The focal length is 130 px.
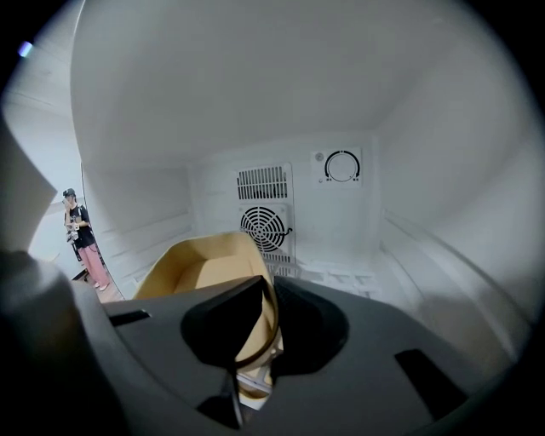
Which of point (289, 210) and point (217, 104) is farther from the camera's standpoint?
point (289, 210)

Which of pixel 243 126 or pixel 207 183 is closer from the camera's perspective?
pixel 243 126

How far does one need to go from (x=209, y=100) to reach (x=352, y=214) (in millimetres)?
200

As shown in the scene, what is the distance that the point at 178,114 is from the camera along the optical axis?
0.076 metres

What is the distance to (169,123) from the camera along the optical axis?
0.277ft

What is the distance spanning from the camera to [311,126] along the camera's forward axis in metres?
0.135

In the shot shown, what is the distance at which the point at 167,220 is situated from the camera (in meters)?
0.215

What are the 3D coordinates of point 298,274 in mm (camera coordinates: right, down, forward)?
(51, 113, 224)

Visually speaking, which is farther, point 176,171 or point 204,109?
point 176,171

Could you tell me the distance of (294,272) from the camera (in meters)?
0.226

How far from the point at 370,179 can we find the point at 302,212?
0.344ft

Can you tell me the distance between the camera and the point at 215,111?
0.291 ft

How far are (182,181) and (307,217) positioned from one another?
0.259 m

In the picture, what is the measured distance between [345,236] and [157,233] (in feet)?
1.064

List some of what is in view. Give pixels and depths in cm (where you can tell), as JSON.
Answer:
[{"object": "dial", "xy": [342, 166], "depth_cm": 15.1}, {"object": "round fan grille", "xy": [265, 226], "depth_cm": 21.0}, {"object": "container", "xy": [203, 272]}]

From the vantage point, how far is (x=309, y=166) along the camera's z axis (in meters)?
0.169

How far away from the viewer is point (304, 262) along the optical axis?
0.212 meters

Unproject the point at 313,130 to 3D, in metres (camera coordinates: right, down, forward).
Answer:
(0.055, -0.106, 0.143)
